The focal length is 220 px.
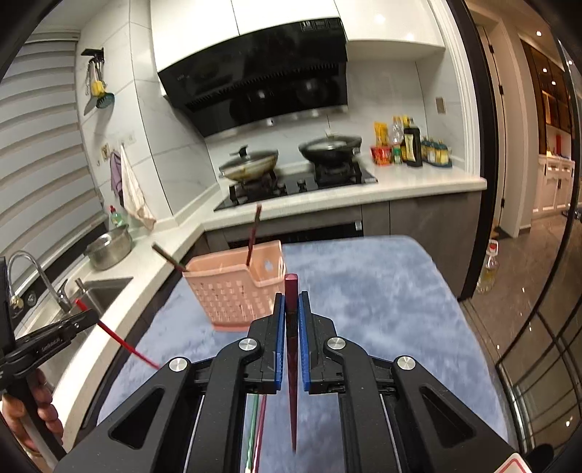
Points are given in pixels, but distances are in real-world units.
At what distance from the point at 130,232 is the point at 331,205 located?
1.045 m

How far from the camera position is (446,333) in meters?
0.288

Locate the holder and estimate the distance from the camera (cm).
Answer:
[233, 287], 37.6 cm

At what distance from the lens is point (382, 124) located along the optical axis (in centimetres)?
114.6

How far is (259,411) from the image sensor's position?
0.871ft

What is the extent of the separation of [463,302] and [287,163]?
1459mm

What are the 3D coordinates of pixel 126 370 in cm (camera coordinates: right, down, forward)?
(-38.4, 29.1, 35.2)

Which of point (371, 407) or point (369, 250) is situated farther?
point (369, 250)

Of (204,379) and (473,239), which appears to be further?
(473,239)

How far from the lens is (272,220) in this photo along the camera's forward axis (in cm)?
91.8

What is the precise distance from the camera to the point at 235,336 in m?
0.412

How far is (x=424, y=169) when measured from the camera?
97.2 cm

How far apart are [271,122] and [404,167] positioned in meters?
0.790

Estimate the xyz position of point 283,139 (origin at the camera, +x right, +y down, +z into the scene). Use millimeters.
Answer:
(-54, -649, 1284)

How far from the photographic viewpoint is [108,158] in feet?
2.591

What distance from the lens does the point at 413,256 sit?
1.613ft

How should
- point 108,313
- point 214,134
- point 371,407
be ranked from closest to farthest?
1. point 371,407
2. point 108,313
3. point 214,134

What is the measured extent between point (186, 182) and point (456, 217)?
135.9 centimetres

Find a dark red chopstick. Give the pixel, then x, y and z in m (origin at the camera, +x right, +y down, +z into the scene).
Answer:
(291, 291), at (0.000, 0.023, 0.111)
